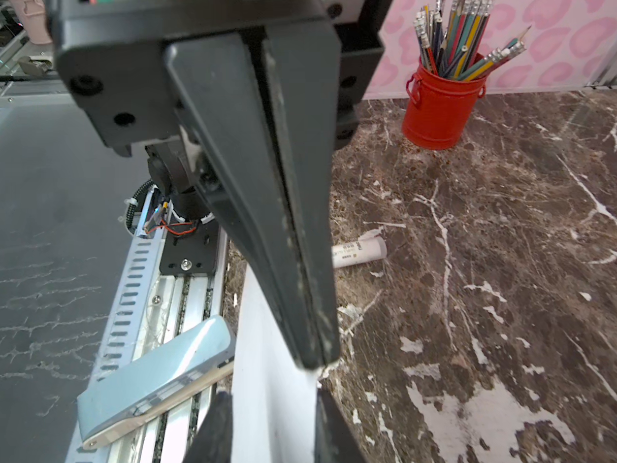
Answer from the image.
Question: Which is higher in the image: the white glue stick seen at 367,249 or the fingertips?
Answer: The white glue stick seen at 367,249.

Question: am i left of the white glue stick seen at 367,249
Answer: Yes.

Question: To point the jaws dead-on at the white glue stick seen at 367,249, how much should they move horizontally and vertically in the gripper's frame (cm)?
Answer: 11.9 cm to the right and 15.1 cm down.

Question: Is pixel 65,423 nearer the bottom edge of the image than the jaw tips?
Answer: Yes.

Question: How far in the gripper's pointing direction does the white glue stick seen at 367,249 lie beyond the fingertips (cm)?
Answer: 26.2 cm.

